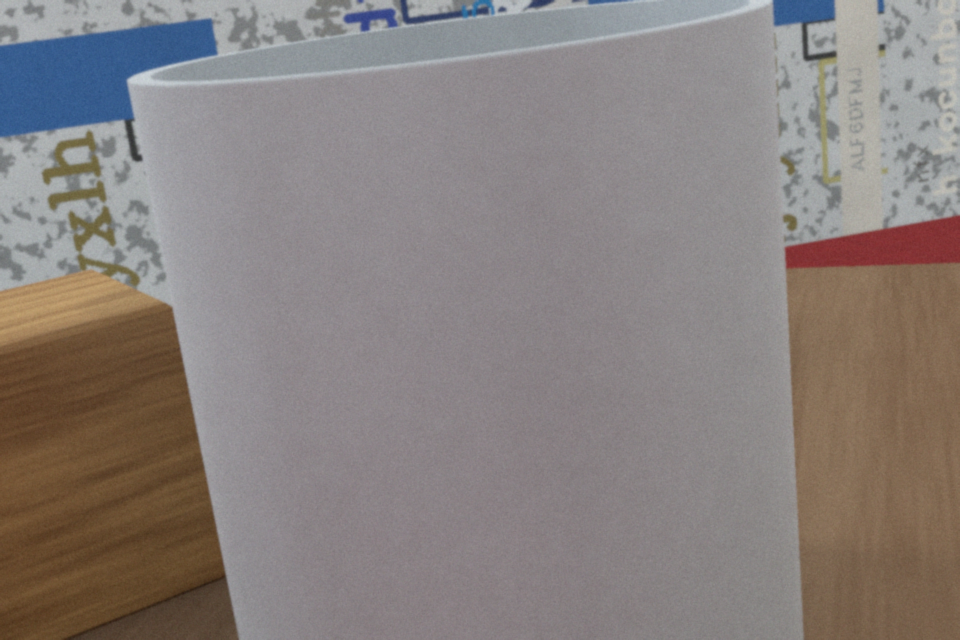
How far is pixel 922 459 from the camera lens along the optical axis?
0.843ft

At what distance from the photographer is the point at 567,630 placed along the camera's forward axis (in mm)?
152

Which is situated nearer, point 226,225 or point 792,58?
point 226,225

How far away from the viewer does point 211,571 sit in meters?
0.24

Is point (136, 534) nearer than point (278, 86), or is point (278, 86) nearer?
point (278, 86)

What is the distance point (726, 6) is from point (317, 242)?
7.9 cm

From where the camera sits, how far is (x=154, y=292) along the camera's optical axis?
2.113 feet

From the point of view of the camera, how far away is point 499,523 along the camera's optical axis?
0.483 feet

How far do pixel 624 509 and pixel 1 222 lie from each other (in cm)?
54.0

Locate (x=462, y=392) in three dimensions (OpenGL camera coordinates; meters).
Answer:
(-0.002, -0.009, -0.143)

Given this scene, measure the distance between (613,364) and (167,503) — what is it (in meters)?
0.12

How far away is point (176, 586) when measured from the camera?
23.6 cm

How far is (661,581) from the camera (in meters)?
0.15

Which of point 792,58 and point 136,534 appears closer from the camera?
point 136,534

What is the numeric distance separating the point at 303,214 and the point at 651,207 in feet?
0.13

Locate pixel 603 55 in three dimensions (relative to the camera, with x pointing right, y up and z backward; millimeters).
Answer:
(14, 29, -135)

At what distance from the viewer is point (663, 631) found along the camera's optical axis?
0.513 feet
